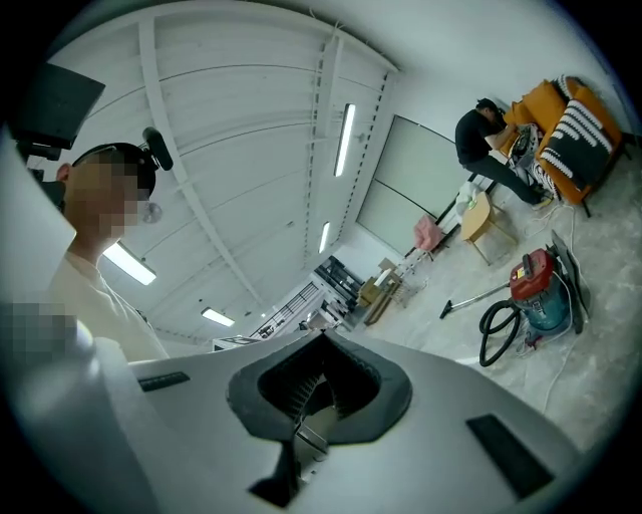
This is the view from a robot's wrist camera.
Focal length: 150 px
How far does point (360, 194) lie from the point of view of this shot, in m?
4.355 metres
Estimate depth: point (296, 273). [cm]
481.9 centimetres
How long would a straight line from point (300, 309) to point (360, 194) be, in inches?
198.4 inches
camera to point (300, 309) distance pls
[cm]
629.9 centimetres
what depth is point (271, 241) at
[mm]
2946 millimetres
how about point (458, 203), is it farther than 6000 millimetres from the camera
Nope
